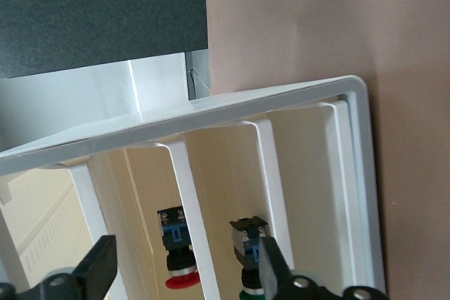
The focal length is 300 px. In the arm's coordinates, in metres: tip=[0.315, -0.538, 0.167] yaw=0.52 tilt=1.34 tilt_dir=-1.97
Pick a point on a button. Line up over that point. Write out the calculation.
Button: pixel (179, 252)
Where the gripper would land: (434, 183)
Gap right in the image ≈ -0.073 m
Gap up in the image ≈ -0.125 m
Image right, in the arm's axes = (cos(yaw), sin(yaw)) = (cos(0.52), sin(0.52)) = (0.868, 0.497)
Image up, in the arm's axes = (-sin(yaw), cos(yaw)) = (-0.497, 0.868)
Move = gap right * image right + gap up * image up = -0.073 * (0.868, 0.497) + (-0.125) * (-0.497, 0.868) = (-0.001, -0.145) m
Goal = tip + move = (0.315, -0.538) + (-0.001, -0.145) = (0.314, -0.683) m
Length of the move = sqrt((-0.001)^2 + (-0.145)^2) = 0.145 m
Already lined up (within 0.02 m)? 0.145 >= 0.02, so no
